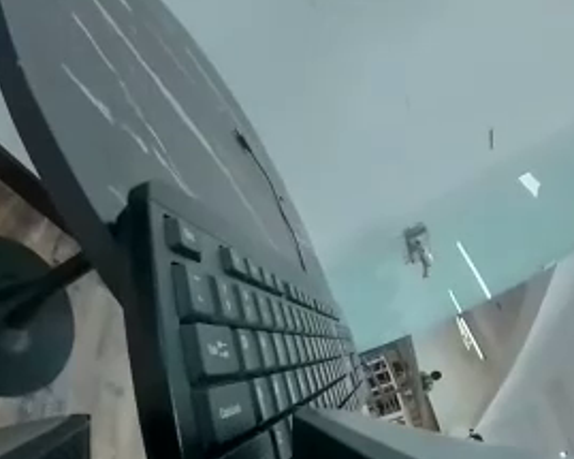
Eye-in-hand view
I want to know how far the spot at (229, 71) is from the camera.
79 cm or so.
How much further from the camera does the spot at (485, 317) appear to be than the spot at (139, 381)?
Around 470 cm deeper.
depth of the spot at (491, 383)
Approximately 480 cm.
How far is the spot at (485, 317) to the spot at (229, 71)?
roughly 543 cm
